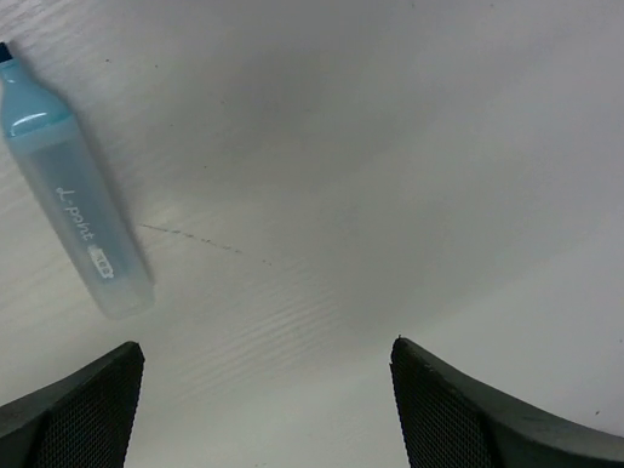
To be in line with the light-blue highlighter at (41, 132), the fingertips should slide 0.072 m to the left.
Along the tool axis, the light-blue highlighter sits beyond the tool tip by 0.057 m.
